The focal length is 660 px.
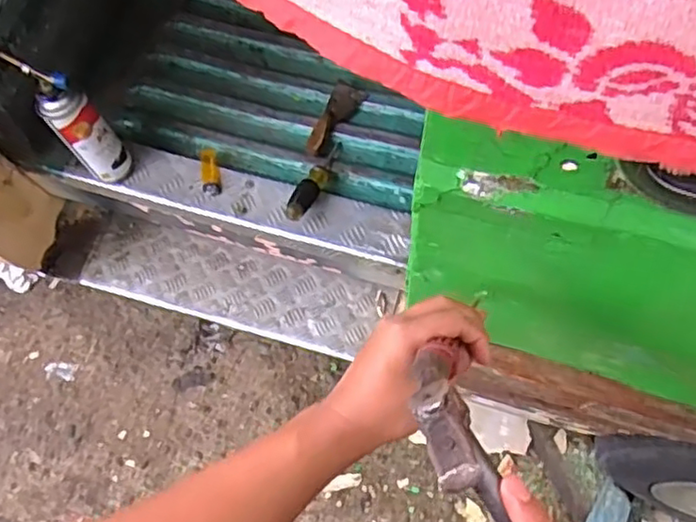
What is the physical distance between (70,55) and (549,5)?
913mm

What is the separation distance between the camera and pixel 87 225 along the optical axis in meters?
1.235

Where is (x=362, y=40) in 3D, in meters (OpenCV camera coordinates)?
(0.009, -0.137, 0.408)

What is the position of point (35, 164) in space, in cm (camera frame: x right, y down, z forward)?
(-48.8, -15.1, 103.1)

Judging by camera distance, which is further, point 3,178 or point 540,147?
point 3,178

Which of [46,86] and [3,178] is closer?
[46,86]

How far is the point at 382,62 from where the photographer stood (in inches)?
16.14

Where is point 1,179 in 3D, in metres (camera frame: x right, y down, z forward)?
(-0.528, -0.124, 1.007)

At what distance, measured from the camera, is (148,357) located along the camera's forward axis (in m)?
1.376

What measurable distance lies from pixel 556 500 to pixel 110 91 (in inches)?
43.00

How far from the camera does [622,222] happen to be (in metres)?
0.468

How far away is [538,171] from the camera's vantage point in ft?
1.499

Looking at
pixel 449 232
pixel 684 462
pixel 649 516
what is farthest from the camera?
pixel 649 516

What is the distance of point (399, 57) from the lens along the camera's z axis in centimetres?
39.9

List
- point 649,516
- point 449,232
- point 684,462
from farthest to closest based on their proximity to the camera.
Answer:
point 649,516, point 684,462, point 449,232

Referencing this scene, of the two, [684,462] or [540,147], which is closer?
[540,147]

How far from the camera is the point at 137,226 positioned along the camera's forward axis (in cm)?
125.9

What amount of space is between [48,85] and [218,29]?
34.3 centimetres

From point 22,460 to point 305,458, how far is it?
1.115m

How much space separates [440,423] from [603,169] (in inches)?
9.48

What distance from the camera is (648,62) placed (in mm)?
338

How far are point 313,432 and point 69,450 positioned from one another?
1.061 metres

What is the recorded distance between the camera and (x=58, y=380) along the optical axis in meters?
1.355
